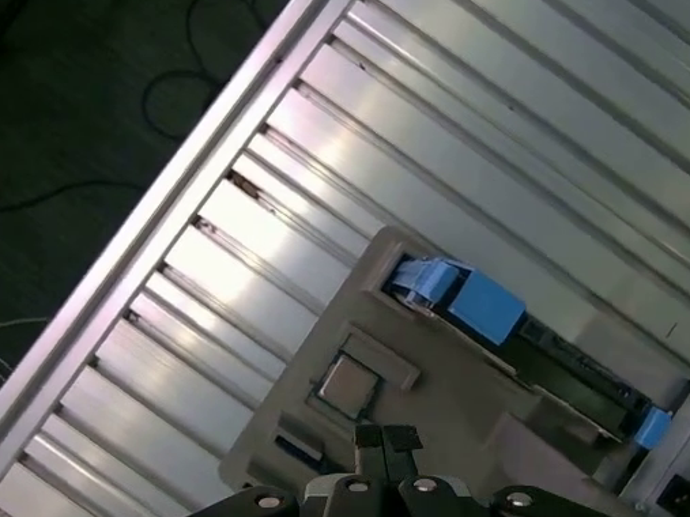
the grey holder seen at (325, 455) distance from lens (inches): 14.4
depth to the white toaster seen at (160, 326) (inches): White toaster not found
